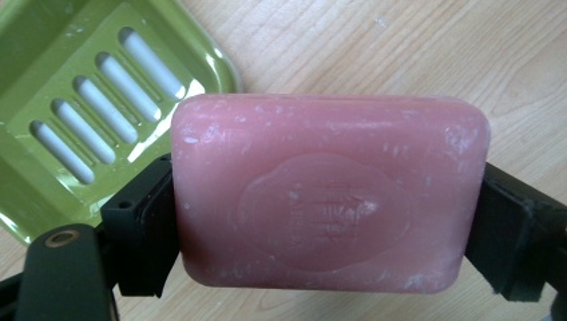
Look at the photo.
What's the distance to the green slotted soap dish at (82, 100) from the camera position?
I'd estimate 14.6 centimetres.

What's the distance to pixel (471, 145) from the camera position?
I'd estimate 6.2 centimetres.

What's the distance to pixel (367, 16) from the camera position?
I'd estimate 14.6 centimetres.

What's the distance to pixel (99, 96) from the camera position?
I'd estimate 14.6 centimetres.

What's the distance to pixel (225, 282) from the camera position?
I'd estimate 7.7 centimetres.

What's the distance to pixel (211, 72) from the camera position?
I'd estimate 11.8 centimetres.

